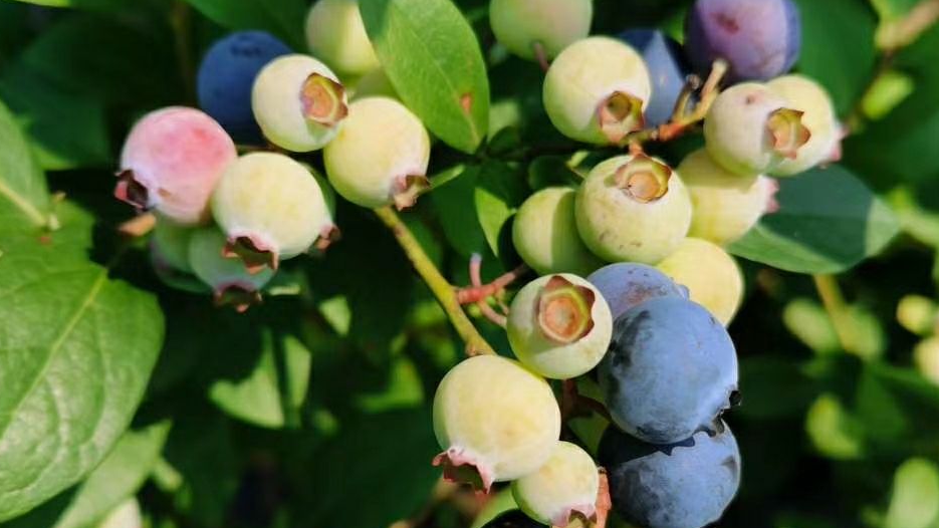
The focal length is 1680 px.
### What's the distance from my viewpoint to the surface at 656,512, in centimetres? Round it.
17 centimetres

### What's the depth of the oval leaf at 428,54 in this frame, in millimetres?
187 millimetres

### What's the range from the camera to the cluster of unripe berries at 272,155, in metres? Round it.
0.18 metres

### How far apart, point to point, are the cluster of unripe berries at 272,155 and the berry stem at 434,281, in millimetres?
22 millimetres

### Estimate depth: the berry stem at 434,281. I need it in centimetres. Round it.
19 centimetres

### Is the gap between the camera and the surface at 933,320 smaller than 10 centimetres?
no

